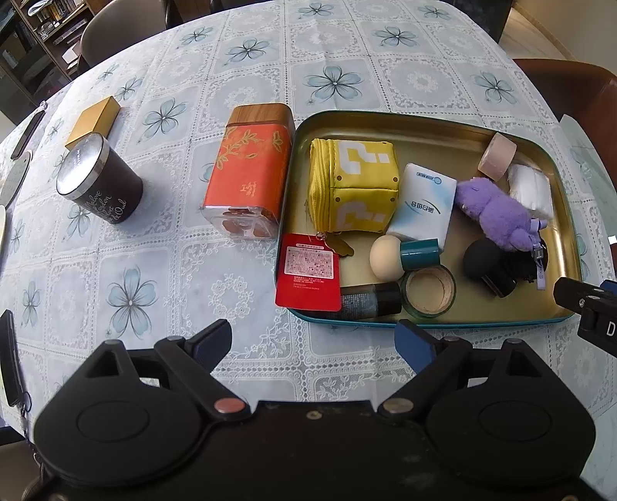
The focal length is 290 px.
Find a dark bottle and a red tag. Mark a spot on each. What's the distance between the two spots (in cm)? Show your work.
Dark bottle: at (370, 301), depth ≈ 22.0 cm
Red tag: at (308, 276), depth ≈ 23.4 cm
Offset across the image ≈ 5.2 cm
Depth offset = 23.4 − 22.0 = 1.4 cm
Total distance = √(offset across the image² + depth offset²) = √(5.2² + 1.4²) = 5.4 cm
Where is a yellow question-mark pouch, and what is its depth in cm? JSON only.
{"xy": [353, 185], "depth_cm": 20.6}
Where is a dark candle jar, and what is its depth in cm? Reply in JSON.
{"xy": [100, 179], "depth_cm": 23.2}
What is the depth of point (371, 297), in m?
0.221
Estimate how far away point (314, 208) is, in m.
0.214
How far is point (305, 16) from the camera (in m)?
0.410
